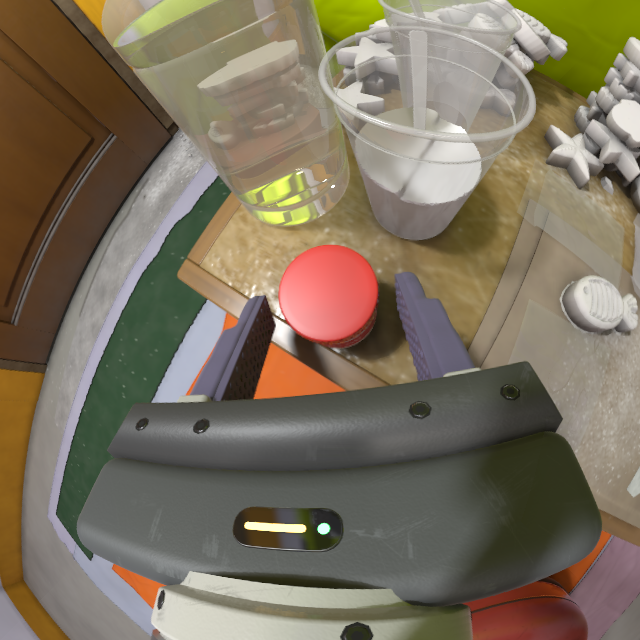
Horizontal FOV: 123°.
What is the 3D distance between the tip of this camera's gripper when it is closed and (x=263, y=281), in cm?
6.3

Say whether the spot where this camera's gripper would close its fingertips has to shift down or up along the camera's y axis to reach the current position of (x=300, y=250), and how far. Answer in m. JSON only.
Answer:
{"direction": "up", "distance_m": 0.036}

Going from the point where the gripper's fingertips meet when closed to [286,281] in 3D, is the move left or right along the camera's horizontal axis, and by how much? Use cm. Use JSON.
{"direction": "left", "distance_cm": 2.2}

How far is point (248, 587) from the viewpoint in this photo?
0.095 feet

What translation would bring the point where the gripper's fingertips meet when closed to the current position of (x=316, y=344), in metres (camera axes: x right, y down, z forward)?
(-0.008, 0.025, 0.027)

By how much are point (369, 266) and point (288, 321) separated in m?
0.046

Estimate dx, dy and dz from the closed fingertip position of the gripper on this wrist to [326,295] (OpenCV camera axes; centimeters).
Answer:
(-0.3, -0.1, -1.5)

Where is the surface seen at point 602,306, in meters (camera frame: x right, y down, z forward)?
(0.175, -0.008, 0.125)

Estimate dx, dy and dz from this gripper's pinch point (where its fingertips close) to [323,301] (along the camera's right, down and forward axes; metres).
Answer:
(-0.005, 0.001, -0.015)

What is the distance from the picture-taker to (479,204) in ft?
0.577

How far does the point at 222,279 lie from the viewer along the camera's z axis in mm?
201

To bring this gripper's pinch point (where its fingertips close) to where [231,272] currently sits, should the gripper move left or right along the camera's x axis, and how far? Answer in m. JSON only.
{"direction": "left", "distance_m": 0.068}

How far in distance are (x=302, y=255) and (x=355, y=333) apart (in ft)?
0.151

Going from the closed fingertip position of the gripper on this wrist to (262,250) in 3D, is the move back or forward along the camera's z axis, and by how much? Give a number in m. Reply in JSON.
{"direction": "forward", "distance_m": 0.047}

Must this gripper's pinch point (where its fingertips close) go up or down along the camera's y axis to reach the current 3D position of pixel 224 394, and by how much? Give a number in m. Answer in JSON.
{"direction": "down", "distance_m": 0.035}

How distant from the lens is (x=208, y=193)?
600 millimetres

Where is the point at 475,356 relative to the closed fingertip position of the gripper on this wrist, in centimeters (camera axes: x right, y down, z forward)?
(8.5, 3.1, 0.6)

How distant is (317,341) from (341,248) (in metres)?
0.046

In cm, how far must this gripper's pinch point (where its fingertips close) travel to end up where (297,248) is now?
6.0

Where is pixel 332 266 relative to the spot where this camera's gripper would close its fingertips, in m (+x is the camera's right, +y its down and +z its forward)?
(0.000, -0.015, -0.013)
